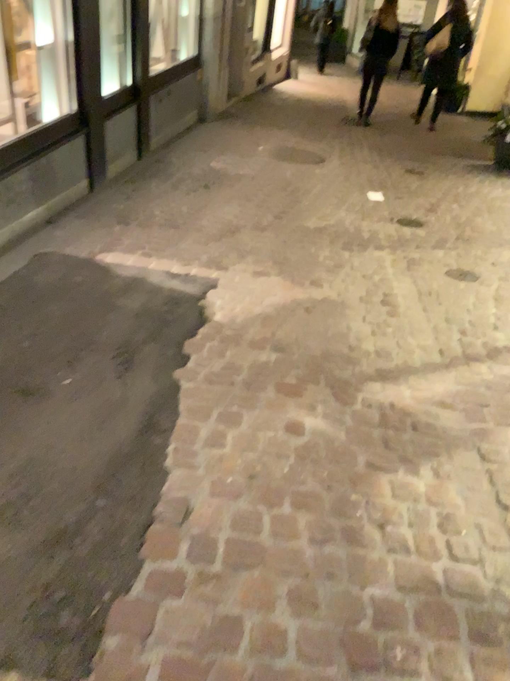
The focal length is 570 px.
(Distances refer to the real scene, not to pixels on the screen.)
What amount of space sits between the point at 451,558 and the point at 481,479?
399mm

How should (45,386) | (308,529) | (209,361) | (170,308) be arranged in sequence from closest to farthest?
(308,529), (45,386), (209,361), (170,308)

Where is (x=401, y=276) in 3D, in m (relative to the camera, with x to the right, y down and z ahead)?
(0.88, -0.34, 3.39)

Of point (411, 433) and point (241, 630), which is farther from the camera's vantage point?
point (411, 433)

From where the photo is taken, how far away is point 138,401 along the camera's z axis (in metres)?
1.98

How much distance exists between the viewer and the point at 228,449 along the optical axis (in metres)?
1.82

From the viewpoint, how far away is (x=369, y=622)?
1332 mm

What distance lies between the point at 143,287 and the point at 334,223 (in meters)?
1.86

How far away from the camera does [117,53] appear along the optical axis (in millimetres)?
4375

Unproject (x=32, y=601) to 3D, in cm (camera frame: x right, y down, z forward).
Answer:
(-50, 61, 129)

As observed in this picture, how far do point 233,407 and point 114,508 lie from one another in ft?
1.99

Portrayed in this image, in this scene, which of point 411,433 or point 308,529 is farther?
point 411,433

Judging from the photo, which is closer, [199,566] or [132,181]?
[199,566]

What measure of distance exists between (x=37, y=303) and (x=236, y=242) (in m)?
1.41

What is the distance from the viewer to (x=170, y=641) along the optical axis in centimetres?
124

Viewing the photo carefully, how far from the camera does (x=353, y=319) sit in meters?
2.79

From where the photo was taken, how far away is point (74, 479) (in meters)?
1.63

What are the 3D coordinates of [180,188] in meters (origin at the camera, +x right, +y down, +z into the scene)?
(-0.57, -1.12, 4.41)

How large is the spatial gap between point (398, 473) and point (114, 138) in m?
3.65

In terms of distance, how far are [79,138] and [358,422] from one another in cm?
267

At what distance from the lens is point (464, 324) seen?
2.89 meters

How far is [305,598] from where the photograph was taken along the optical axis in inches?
53.9

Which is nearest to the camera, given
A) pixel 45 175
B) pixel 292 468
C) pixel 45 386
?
pixel 292 468
